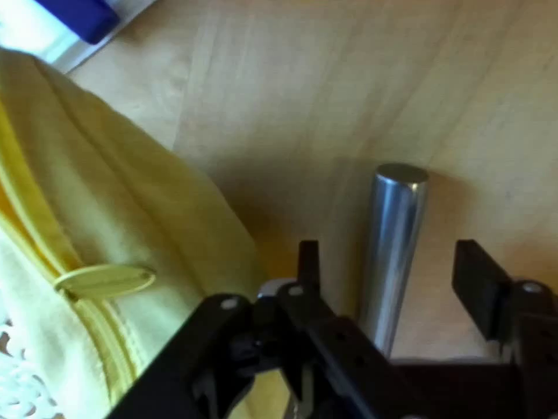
Tell me how far into the scene the yellow pouch seen at x=129, y=221 sits, measured from the camera.
11.6cm
Please verify whether the lens is less than 8cm from the silver handle seen at x=394, y=250.
nope
Given pixel x=135, y=174 and pixel x=365, y=317, return the one closer to the camera.
pixel x=135, y=174
what depth is pixel x=316, y=340 at
9.3cm
Estimate the camera's range to pixel x=496, y=160.
16.5cm
What's the distance to pixel x=276, y=165 from the camera position?
18.1cm
Pixel x=112, y=190 is how far from the camera?
11.4cm
